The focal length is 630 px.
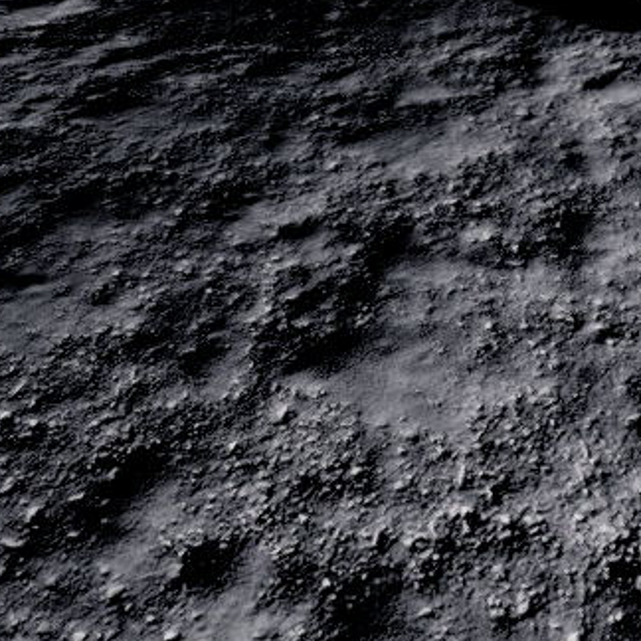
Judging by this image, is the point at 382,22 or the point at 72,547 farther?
the point at 382,22

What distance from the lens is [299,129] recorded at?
9.51 meters

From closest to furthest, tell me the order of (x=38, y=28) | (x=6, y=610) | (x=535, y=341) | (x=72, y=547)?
(x=6, y=610), (x=72, y=547), (x=535, y=341), (x=38, y=28)

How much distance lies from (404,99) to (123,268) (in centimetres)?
549

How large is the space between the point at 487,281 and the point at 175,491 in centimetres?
407

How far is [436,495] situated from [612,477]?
4.80ft

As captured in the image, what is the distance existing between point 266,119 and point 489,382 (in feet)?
17.8

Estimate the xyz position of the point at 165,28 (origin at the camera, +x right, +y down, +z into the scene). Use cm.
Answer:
(-312, -590, 1174)

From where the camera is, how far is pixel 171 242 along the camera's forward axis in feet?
25.0

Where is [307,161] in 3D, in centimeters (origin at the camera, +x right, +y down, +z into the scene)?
(-21, -233, 895)

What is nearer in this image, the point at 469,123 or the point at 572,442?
the point at 572,442

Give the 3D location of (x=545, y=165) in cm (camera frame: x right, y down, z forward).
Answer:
(297, -216, 889)

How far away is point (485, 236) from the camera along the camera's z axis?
792 centimetres

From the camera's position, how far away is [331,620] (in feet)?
16.5

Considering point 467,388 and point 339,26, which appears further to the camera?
point 339,26

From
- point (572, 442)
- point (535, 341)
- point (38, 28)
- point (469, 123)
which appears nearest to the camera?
point (572, 442)

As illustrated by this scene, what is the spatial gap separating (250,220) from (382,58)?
4.98m

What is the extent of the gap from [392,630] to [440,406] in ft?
6.52

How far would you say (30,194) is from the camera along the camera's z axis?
7.95 metres

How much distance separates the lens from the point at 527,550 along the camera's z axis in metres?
5.46

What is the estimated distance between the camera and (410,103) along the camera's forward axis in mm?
9985

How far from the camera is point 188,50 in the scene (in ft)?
36.6

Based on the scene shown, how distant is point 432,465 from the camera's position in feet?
19.3
